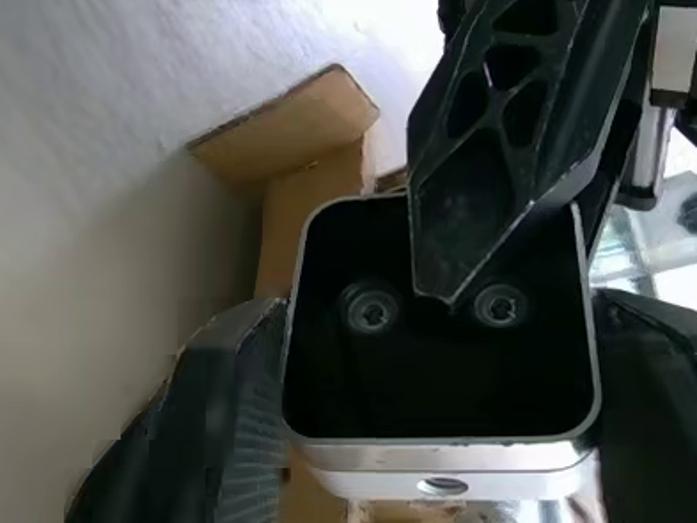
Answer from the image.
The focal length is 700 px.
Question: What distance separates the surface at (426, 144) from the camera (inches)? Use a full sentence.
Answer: Measured from the camera, the surface at (426, 144) is 4 inches away.

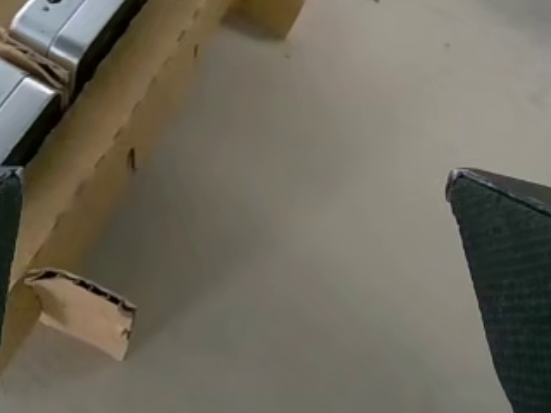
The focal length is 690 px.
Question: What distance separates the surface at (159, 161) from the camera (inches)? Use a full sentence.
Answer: Measured from the camera, the surface at (159, 161) is 8 inches away.

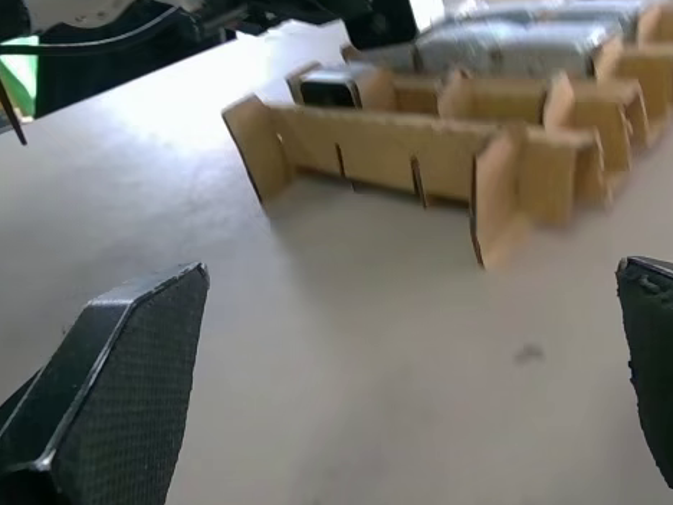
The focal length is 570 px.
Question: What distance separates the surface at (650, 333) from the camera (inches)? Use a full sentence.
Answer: Measured from the camera, the surface at (650, 333) is 3 inches away.

